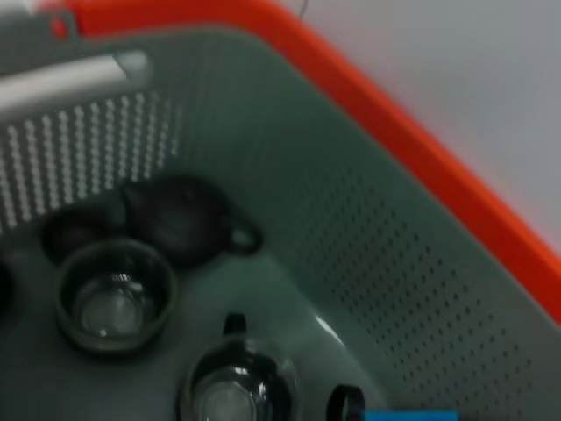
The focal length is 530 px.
- Could you tell me whether the dark teapot @ (178, 214) would fit into a gap 3.9 centimetres wide?
= No
- Tell me the distance from the viewpoint to the dark teapot @ (178, 214). Give it in centimetres. Leave out the unit.
= 39.6
